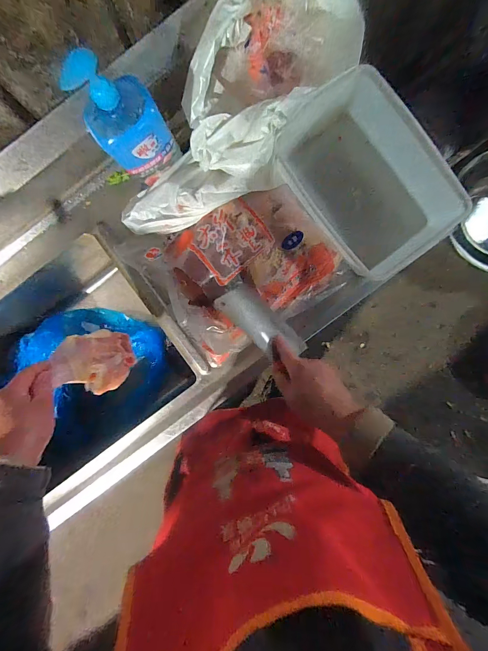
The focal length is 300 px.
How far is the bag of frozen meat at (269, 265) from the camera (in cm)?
59.5
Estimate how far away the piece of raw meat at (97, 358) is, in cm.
52.7
